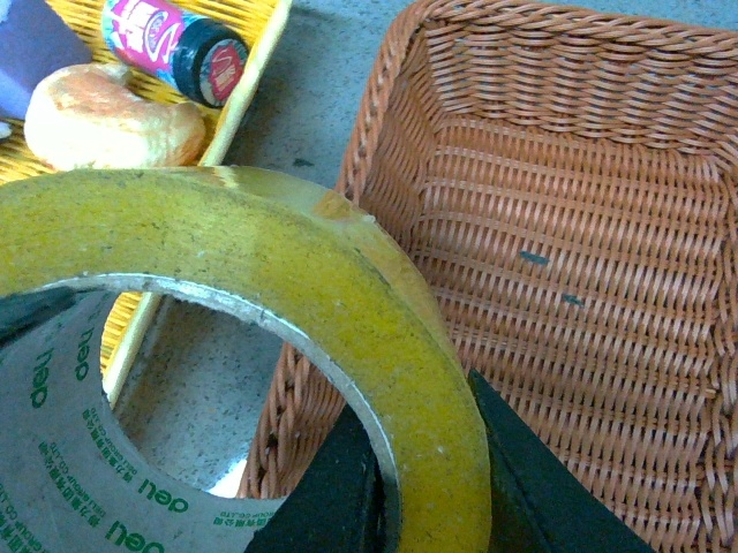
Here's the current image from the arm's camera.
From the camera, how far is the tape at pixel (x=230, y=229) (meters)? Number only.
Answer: 0.064
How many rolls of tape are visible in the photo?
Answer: One.
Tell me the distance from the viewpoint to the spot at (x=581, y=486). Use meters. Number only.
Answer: 0.066
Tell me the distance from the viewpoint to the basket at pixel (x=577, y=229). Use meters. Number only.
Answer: 0.257
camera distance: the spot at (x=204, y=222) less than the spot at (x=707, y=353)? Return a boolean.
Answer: true
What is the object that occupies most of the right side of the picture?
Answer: It is a brown woven basket.
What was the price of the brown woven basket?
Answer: Cannot be determined from the photo.
